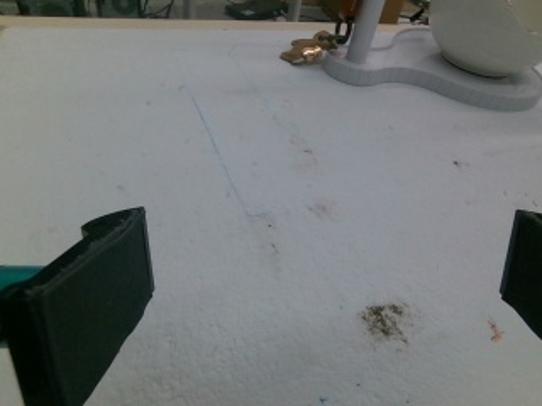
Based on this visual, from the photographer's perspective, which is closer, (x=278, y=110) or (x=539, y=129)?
(x=278, y=110)

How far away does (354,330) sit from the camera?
0.165m

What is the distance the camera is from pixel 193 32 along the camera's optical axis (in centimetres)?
37.0

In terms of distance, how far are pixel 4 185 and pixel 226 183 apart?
11.6 centimetres

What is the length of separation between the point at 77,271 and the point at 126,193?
153 mm

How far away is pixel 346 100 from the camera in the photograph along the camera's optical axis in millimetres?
315

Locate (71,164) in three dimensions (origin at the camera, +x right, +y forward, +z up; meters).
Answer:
(-0.114, 0.217, 0.022)

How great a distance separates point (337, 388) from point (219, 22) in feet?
1.409

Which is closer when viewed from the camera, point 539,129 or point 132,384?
point 132,384

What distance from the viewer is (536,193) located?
10.15 inches

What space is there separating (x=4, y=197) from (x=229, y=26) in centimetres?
33.7

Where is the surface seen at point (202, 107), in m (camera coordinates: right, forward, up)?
(-0.051, 0.277, 0.071)

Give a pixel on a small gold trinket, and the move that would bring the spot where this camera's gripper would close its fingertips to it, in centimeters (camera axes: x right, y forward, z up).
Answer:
[304, 53], offset (1.7, 23.9, 15.2)

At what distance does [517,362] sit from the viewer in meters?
0.163

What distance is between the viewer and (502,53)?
0.329 meters

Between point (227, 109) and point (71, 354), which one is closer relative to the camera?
point (71, 354)

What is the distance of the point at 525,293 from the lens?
3.19 inches

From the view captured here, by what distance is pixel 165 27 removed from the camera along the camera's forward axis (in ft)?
1.214
